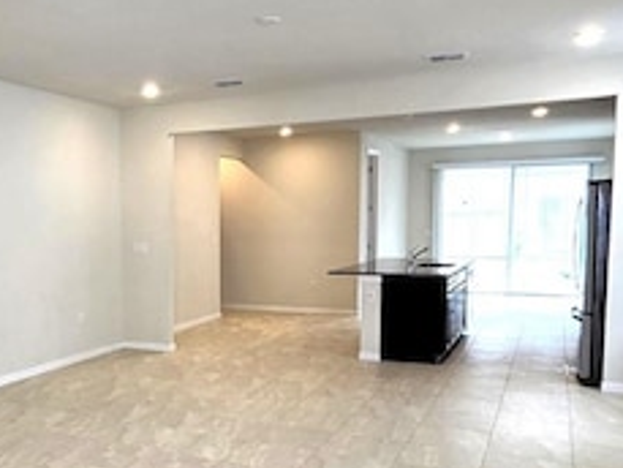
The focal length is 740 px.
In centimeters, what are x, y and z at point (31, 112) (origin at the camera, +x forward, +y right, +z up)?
(630, -248, 109)

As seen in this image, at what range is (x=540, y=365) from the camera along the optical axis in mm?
7591

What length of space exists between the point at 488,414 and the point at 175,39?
339 centimetres

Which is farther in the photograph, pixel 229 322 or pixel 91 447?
pixel 229 322

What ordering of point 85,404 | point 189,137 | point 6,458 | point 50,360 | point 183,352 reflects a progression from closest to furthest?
point 6,458 < point 85,404 < point 50,360 < point 183,352 < point 189,137

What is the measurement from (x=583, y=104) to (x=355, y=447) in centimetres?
501

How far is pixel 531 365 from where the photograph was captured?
759 centimetres

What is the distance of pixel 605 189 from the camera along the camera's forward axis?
22.2 feet

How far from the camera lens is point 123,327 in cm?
775

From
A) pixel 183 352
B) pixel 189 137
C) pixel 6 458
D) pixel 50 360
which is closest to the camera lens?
pixel 6 458

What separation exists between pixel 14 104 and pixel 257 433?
3.50 m

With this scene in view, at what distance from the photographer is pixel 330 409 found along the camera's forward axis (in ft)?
18.2

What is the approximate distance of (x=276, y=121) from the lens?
7319 mm

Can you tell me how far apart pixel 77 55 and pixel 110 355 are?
3319 millimetres

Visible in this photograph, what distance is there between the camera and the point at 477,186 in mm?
14247

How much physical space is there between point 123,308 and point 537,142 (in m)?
7.96

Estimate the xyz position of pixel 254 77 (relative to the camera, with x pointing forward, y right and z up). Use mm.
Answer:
(6477, -537, 1307)

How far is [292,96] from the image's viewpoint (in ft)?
23.6

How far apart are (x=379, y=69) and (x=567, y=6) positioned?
184cm

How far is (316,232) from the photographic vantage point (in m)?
11.0

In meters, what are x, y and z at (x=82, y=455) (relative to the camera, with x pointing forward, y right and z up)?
(4.17, -1.36, -1.33)

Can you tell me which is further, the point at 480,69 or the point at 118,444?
the point at 480,69

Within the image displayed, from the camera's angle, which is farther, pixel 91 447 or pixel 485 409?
pixel 485 409
